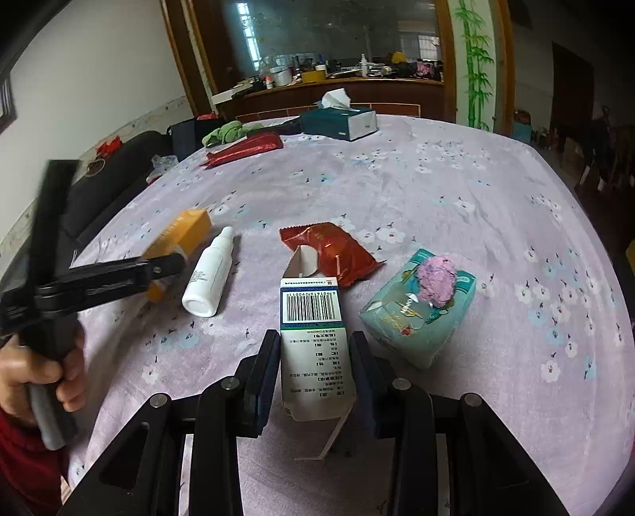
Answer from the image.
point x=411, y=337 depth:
12.9 cm
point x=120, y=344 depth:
18.0 cm
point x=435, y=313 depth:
13.3 cm
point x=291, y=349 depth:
11.0 cm
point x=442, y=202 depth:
23.9 cm
